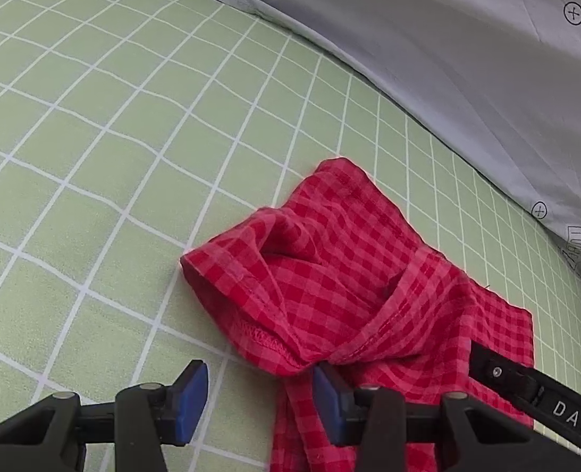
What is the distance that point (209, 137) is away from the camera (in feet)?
0.803

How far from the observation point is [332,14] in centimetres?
35.8

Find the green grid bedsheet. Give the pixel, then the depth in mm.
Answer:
(22, 156), 172 mm

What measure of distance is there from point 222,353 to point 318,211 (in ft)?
0.345

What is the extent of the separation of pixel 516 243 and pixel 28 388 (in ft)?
1.608

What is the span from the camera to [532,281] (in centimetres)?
40.9

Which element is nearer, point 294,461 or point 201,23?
point 294,461

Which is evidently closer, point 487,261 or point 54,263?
point 54,263

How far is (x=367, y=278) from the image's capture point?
0.249m

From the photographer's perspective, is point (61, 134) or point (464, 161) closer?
point (61, 134)

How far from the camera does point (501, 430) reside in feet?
0.237

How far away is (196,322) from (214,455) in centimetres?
6.4

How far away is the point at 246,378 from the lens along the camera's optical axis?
0.181m

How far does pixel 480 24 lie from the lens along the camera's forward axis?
1.094 ft

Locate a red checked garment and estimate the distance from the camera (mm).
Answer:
(368, 272), 252 mm

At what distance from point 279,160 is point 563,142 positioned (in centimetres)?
39.3

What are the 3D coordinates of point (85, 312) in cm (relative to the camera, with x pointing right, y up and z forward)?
(-9.1, -3.3, 15.6)

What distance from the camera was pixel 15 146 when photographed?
0.562ft

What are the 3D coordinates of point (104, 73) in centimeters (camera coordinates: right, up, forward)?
(-12.0, 11.0, 22.5)
